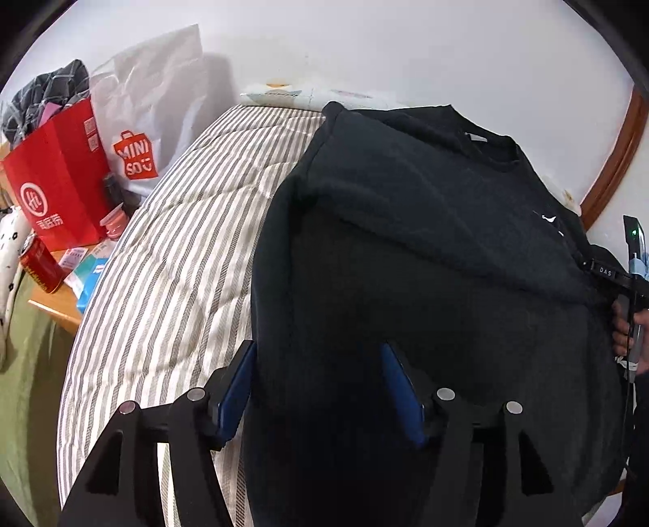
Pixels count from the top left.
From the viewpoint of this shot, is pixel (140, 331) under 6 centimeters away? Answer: No
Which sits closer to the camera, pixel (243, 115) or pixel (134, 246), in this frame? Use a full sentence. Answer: Of pixel (243, 115) and pixel (134, 246), the camera is closer to pixel (134, 246).
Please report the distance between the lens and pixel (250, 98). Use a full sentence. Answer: Along the camera's viewing axis, pixel (250, 98) is 30.9 centimeters out.
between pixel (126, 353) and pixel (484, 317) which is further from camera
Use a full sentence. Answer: Depth comparison of pixel (126, 353) and pixel (484, 317): the farther is pixel (484, 317).
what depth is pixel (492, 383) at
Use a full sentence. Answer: Relative to the camera, pixel (492, 383) sits at a depth of 12.0 centimeters.
